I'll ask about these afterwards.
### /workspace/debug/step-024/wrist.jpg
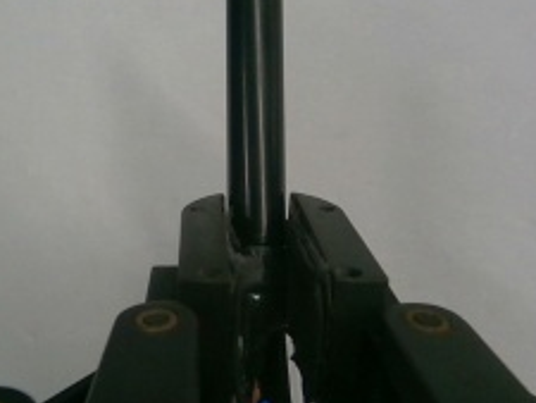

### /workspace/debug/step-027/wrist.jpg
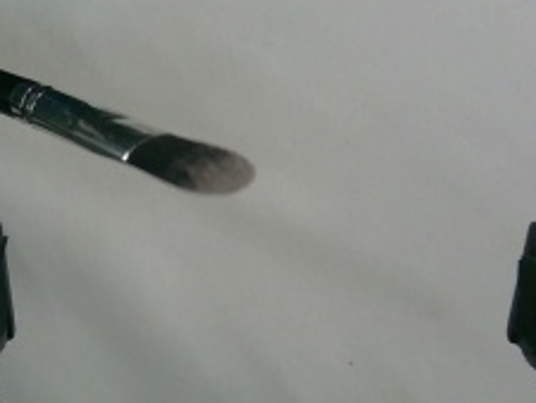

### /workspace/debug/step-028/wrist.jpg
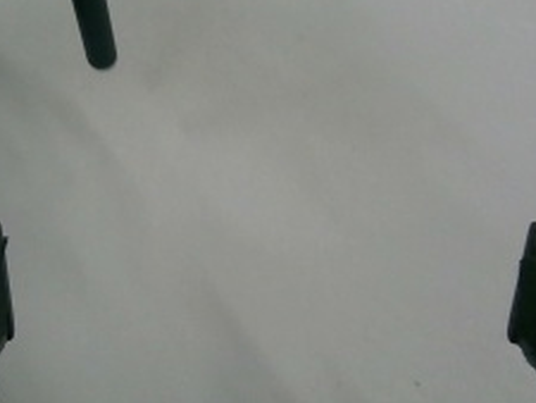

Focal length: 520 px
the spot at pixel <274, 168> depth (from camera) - 9 inches
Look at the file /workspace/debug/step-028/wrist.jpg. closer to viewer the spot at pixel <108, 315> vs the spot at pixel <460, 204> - the spot at pixel <108, 315>
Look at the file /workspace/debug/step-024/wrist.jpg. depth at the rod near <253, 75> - 4 inches
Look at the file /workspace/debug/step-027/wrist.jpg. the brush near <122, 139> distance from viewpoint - 5 inches
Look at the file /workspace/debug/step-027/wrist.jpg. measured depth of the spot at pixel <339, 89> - 10 inches
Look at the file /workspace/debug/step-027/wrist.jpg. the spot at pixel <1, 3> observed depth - 12 inches
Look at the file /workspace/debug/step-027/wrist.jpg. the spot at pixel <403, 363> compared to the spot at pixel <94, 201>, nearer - the spot at pixel <403, 363>
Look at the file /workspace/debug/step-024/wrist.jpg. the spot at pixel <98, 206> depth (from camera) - 7 inches
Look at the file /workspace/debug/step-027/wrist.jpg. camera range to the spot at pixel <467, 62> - 11 inches
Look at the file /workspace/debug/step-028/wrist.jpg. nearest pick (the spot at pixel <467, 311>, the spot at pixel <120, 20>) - the spot at pixel <467, 311>
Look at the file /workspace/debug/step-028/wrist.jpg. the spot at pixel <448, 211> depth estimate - 9 inches
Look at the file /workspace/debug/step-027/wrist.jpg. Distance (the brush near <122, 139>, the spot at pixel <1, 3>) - 10 inches
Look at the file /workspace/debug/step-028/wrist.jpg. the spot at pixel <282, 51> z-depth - 11 inches
